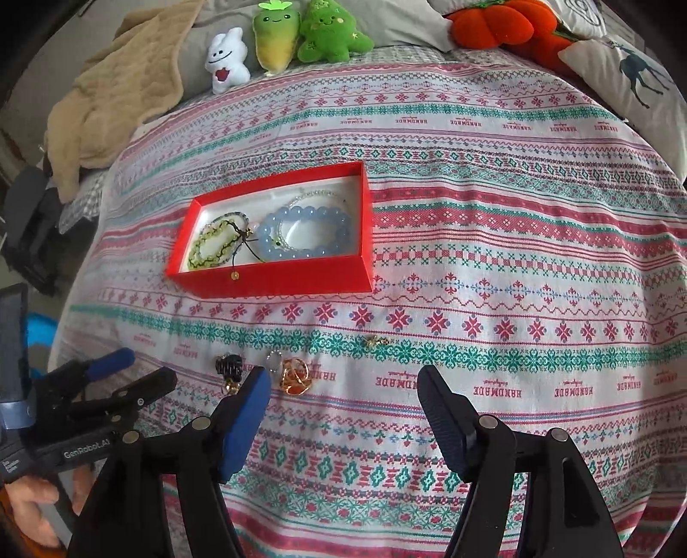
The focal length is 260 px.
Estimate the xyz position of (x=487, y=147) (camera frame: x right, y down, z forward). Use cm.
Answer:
(17.0, -18.4, 24.2)

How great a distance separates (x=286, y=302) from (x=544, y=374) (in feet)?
0.716

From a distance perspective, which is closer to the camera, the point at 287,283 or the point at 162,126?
the point at 287,283

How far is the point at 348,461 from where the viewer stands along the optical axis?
15.6 cm

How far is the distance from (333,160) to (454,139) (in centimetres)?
14.9

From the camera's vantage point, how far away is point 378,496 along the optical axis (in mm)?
146

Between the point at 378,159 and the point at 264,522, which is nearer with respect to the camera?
the point at 264,522

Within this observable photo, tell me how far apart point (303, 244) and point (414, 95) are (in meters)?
0.278

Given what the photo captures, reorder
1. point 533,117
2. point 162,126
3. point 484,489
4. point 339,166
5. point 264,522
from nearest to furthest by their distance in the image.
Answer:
point 484,489
point 264,522
point 339,166
point 533,117
point 162,126

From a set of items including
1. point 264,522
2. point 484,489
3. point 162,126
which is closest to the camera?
point 484,489

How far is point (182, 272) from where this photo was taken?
0.642 feet

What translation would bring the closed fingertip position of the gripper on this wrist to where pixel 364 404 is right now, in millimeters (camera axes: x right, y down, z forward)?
(12, 36, 46)

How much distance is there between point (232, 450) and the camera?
0.067m

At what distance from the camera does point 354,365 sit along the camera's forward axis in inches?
7.54

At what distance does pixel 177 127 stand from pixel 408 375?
23.59 inches

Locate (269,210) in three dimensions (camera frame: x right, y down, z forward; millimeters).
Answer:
(-67, -82, 222)

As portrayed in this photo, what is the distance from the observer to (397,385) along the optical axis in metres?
0.177

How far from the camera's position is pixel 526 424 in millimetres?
144

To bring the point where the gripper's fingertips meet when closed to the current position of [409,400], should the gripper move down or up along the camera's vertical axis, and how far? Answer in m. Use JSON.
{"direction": "down", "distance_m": 0.032}

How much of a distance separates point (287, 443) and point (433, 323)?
0.140 m

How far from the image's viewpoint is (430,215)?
22.2 centimetres

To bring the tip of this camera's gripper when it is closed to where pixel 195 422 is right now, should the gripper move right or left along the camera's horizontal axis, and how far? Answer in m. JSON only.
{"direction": "left", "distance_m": 0.051}

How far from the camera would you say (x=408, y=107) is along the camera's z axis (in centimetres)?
27.5

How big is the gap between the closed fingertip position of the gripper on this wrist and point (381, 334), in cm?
7.2

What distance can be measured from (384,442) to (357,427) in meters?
0.022

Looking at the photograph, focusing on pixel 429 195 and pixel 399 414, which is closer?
pixel 399 414

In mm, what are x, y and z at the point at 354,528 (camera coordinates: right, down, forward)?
(7, 157, 134)
